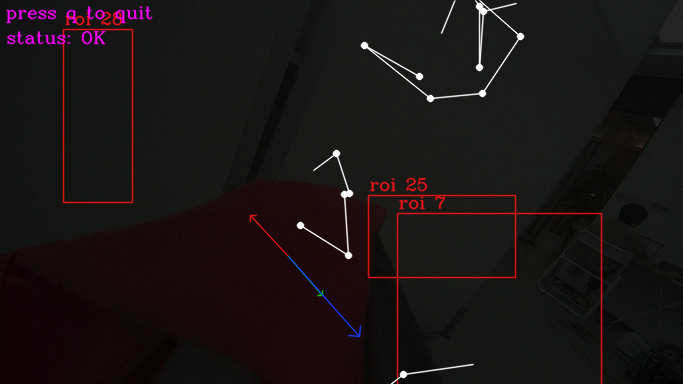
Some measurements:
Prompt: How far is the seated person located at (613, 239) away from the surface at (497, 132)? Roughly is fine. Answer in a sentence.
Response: Measured in 3D, the distance from the seated person located at (613, 239) to the surface at (497, 132) is 2408 mm.

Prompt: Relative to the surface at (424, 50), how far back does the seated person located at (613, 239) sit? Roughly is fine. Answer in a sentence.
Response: The front-to-back separation from the surface at (424, 50) back to the seated person located at (613, 239) is 1589 mm.

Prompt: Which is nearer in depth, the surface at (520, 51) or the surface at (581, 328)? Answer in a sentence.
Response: In the depth comparison of the surface at (520, 51) and the surface at (581, 328), the closer one is the surface at (520, 51).

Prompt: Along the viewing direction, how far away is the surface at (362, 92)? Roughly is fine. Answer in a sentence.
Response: The picture puts the surface at (362, 92) at a depth of 504 mm.

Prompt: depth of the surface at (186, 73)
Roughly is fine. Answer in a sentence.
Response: By my estimate, the surface at (186, 73) is 386 mm from the camera.

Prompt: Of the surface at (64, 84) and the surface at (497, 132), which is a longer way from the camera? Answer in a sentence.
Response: Comparing the surface at (497, 132) and the surface at (64, 84), the more distant object is the surface at (497, 132).

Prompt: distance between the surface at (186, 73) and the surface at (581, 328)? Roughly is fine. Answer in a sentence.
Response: The distance of the surface at (186, 73) from the surface at (581, 328) is about 3122 mm.

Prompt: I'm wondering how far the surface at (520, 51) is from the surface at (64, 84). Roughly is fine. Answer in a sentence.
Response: The straight-line distance between the surface at (64, 84) and the surface at (520, 51) is 870 mm.

